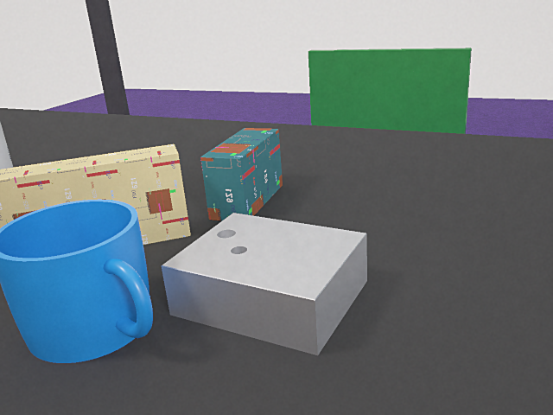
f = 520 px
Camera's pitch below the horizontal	23 deg
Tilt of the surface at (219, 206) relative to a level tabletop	90 deg
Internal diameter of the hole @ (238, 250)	0.5 inches
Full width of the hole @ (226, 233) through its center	0.6 inches
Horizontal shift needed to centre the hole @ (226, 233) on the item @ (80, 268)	4.6 inches
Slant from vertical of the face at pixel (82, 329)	4 deg
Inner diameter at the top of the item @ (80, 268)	3.5 inches
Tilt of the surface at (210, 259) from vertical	90 deg
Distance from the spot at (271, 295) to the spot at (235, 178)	8.1 inches
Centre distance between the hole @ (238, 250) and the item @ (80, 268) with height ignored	4.6 inches
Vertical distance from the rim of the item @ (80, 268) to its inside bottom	3.0 inches
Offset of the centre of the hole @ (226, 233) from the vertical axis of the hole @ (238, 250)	1.3 inches
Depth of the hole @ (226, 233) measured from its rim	0.2 inches
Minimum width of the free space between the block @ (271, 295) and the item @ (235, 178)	2.7 inches
